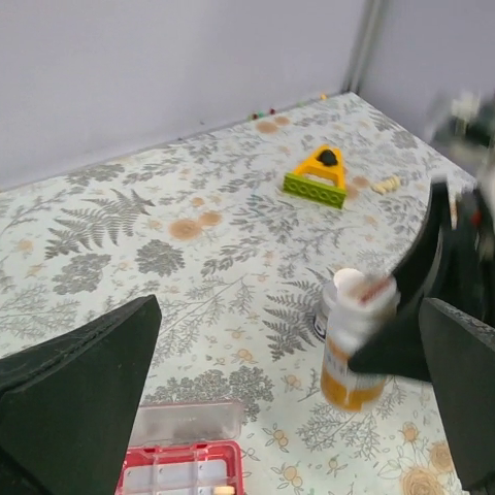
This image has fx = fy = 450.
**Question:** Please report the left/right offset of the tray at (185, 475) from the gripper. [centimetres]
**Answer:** 9.5 cm to the left

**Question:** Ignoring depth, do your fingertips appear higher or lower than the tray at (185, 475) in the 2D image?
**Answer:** higher

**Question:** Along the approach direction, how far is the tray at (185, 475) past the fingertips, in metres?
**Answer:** 0.018 m

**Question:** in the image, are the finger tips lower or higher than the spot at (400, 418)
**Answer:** higher

